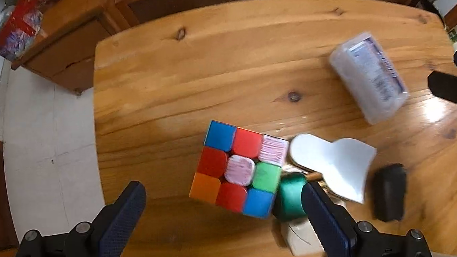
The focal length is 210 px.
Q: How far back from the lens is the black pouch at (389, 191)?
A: 14.7 cm.
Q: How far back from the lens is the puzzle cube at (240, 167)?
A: 13.0 cm.
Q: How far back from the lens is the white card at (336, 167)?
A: 15.8 cm.
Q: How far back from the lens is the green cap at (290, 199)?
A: 14.1 cm.
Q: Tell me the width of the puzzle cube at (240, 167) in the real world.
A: 5.3 cm.
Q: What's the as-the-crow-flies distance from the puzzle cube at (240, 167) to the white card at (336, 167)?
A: 9.2 cm.
